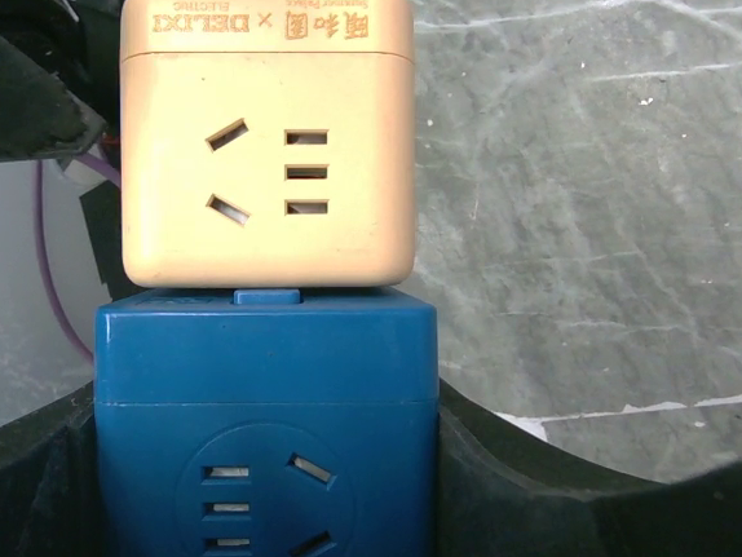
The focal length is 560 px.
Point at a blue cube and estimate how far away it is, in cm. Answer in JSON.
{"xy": [266, 387], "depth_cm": 9.4}
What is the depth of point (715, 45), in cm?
21.2
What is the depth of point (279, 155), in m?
0.101
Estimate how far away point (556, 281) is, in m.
0.250
